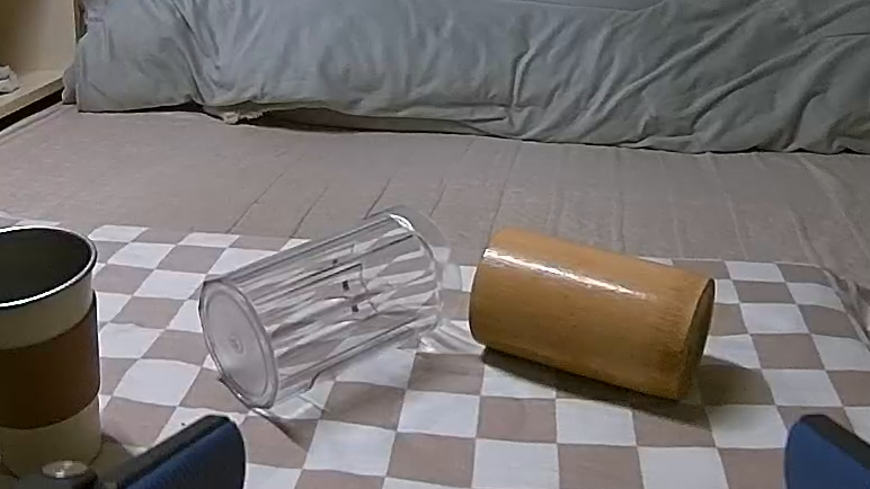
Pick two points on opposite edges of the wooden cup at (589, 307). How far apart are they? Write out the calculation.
Real size ≈ 6.6 cm
Edge pixels: (574, 372), (604, 250)
Apparent size = √((604 − 574)² + (372 − 250)²) = 126 px
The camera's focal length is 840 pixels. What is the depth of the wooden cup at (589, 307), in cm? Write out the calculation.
Depth = focal length × real size / apparent size = 840 × 6.6 / 126 = 44.0 cm
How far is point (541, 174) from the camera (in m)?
1.015
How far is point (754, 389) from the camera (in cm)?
44.4
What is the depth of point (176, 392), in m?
0.416
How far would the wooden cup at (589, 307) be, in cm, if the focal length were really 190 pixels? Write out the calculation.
Depth = focal length × real size / apparent size = 190 × 6.6 / 126 = 10.0 cm
